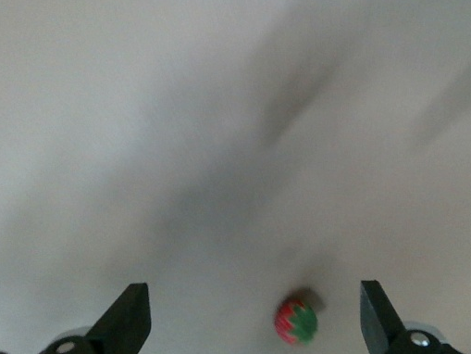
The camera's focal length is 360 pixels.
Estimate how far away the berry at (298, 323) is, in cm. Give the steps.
True size ≈ 3.5 cm
Opposite edges: (277, 307), (314, 335)
Size in pixels = √((314 − 277)² + (335 − 307)²) = 46 px
Distance = focal length × true size / size in pixels = 360 × 3.5 / 46 = 27.4 cm
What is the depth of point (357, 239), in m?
0.26
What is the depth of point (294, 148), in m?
0.23
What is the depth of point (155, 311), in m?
0.30
